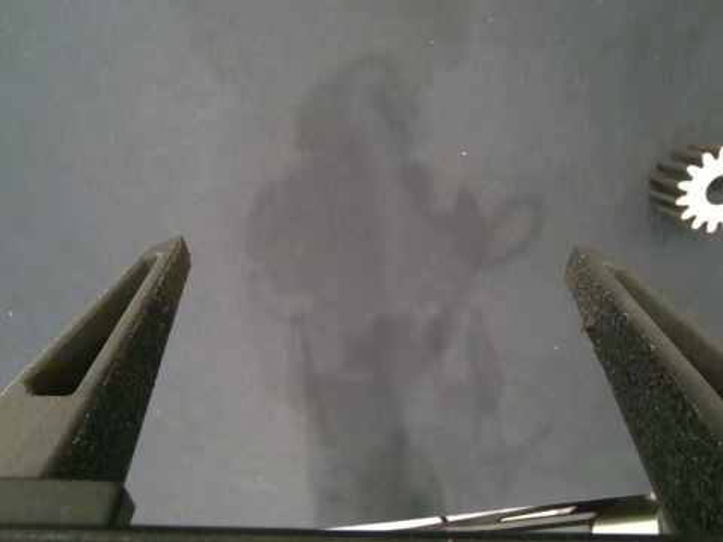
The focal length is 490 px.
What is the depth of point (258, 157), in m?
0.27
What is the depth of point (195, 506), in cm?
35.1
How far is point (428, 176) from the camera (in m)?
0.27
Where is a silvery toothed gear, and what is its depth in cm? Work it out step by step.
Position in the image: (707, 185)
Endpoints: (708, 146), (708, 231)
Size in pixels = 231 - 146 = 85 px
Actual size ≈ 4.2 cm
Depth = focal length · actual size / size in pixels = 490 · 4.2 / 85 = 24.2 cm
